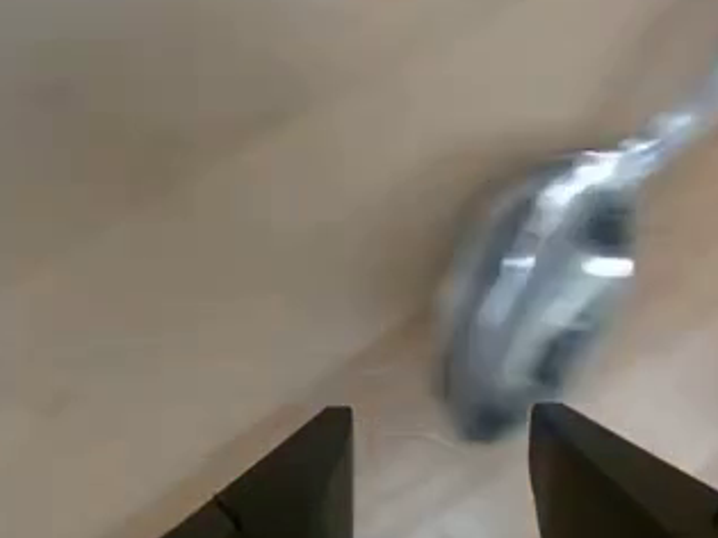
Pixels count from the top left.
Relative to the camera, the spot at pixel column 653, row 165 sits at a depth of 15 cm.
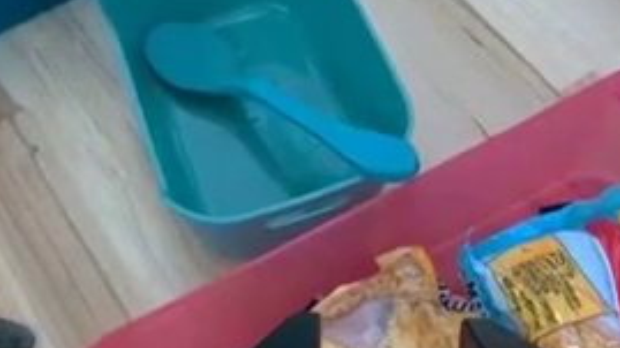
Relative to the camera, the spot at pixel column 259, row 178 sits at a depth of 35 cm.
